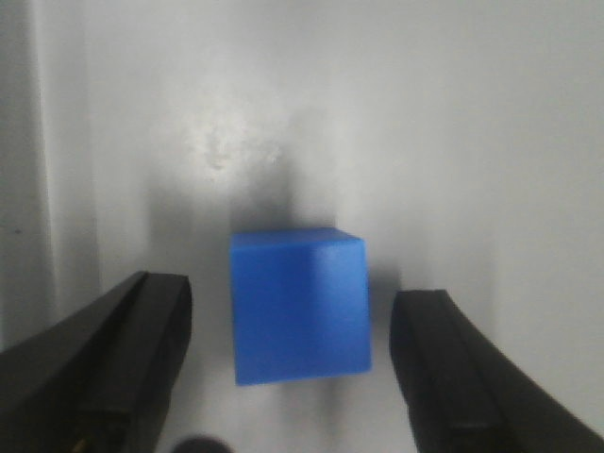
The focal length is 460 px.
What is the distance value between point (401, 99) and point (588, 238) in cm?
8.9

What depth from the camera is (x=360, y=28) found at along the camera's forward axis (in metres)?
0.156

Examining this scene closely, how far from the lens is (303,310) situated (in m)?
0.117

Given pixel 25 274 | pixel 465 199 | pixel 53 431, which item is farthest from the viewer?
pixel 465 199

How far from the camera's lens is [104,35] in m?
0.144

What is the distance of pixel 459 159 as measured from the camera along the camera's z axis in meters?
0.164

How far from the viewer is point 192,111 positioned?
0.148m

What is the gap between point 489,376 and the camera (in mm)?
83

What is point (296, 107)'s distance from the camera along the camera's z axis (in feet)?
0.504

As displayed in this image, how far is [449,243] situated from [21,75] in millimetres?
147

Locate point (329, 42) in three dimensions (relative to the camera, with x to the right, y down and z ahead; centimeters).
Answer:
(1.2, -5.4, 15.4)

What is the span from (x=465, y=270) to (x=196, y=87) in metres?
0.111

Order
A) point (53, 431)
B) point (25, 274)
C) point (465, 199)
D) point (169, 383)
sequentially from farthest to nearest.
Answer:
point (465, 199) → point (25, 274) → point (169, 383) → point (53, 431)

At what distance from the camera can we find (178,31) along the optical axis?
0.147 m

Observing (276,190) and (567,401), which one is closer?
(276,190)

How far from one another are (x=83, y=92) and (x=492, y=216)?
0.142 meters

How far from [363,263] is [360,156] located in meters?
0.049

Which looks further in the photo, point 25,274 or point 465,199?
point 465,199

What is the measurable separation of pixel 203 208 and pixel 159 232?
1.5cm

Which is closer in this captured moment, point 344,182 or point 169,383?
point 169,383

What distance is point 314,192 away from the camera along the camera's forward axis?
0.156m

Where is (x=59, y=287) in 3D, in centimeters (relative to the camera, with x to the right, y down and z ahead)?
(-7.1, 2.5, 14.4)

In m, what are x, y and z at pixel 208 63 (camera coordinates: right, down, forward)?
(-0.026, -0.045, 0.149)
